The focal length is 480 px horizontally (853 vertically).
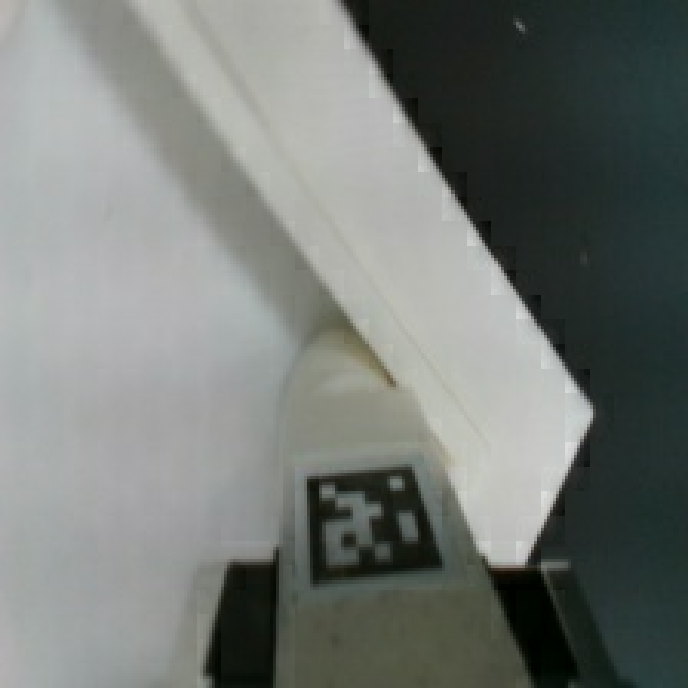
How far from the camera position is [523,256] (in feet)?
0.470

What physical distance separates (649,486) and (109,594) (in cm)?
16.9

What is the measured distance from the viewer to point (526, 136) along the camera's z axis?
0.138m

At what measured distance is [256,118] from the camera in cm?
10.1

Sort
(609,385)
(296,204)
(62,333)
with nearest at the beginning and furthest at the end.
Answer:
(296,204) < (62,333) < (609,385)

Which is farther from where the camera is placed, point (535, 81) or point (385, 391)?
point (535, 81)

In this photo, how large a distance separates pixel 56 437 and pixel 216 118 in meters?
0.073

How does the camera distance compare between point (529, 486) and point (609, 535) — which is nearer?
point (529, 486)

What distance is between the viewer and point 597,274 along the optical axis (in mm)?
147

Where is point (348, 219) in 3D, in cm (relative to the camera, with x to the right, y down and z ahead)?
(0.0, -1.5, 10.6)

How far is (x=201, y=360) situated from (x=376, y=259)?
0.179 ft

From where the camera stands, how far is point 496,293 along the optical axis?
0.113 metres

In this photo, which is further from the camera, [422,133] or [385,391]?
[422,133]

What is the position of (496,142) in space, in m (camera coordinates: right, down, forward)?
(0.042, -0.031, 0.138)

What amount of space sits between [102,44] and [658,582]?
192 millimetres

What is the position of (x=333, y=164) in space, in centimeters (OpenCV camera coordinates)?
(-0.3, -2.1, 10.4)

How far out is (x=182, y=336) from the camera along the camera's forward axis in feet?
0.431

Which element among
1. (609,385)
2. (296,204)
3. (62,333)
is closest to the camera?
(296,204)

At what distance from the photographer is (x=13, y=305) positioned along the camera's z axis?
12.5 centimetres

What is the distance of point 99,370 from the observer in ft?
0.427

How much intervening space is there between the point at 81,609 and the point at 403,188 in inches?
4.43

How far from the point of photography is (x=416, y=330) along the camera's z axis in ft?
0.367

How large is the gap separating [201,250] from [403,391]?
0.058 meters
